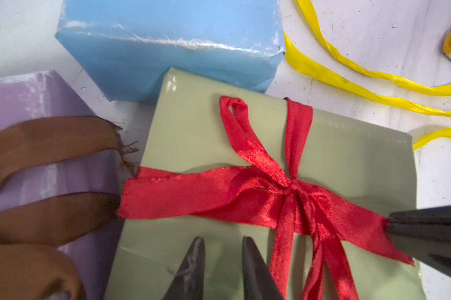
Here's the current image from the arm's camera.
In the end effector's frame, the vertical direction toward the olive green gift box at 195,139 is up.
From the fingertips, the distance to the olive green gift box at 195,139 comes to 57 mm.
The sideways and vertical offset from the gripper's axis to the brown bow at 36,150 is 84 mm to the left and 47 mm up.
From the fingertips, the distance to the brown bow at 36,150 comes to 97 mm.
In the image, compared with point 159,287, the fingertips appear higher.
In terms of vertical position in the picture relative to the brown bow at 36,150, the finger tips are further down.
